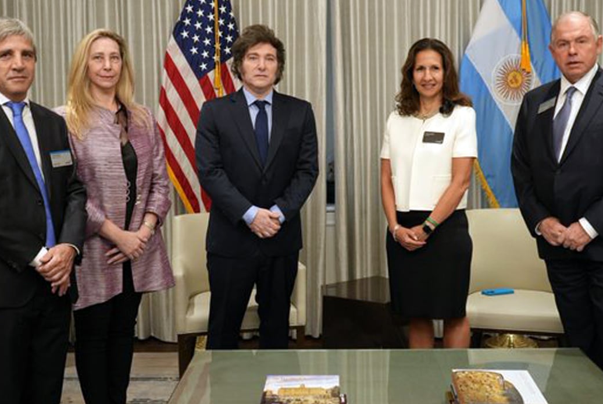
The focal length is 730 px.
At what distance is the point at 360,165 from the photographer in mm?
4651

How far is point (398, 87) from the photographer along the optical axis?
4.60m

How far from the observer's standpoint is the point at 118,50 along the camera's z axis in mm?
2861

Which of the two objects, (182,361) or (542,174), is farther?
(182,361)

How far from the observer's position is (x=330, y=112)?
473 centimetres

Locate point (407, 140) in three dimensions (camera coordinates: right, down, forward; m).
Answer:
(0.49, -0.28, 3.32)

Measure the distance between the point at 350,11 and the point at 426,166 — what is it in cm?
167

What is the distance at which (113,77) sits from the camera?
286 cm

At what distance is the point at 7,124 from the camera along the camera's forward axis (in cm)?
238

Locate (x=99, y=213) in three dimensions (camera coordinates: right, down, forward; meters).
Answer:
(-0.78, 0.04, 2.79)

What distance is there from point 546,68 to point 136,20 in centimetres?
257

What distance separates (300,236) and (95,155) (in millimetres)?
966

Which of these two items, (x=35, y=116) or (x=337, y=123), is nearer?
(x=35, y=116)

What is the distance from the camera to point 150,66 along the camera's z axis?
15.2 ft

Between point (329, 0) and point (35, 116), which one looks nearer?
point (35, 116)

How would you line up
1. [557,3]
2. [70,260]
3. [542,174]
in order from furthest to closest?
[557,3]
[542,174]
[70,260]

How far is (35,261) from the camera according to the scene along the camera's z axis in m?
2.39

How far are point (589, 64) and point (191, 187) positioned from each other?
2.51 meters

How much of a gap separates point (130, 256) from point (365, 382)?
111cm

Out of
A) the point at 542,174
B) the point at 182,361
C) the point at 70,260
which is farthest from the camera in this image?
the point at 182,361

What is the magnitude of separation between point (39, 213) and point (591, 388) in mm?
1838

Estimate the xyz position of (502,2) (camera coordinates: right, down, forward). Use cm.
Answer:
(122, -122, 442)

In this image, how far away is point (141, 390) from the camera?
3806 mm
